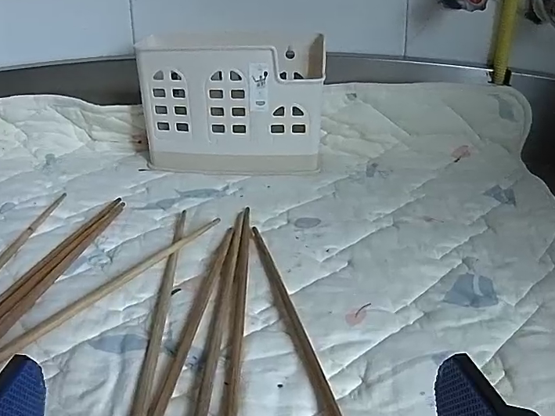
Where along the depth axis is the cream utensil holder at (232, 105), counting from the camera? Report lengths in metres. About 0.479 metres.
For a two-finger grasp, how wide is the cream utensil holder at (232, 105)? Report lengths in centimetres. About 19.0 centimetres.
